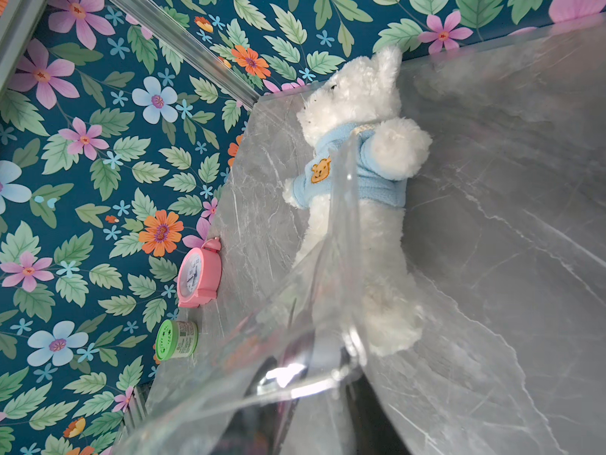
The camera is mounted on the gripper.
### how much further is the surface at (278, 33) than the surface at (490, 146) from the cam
16.6 centimetres.

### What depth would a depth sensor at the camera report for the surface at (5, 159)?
42.1 centimetres.

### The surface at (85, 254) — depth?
52.2 centimetres.

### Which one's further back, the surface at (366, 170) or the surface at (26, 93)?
The surface at (26, 93).

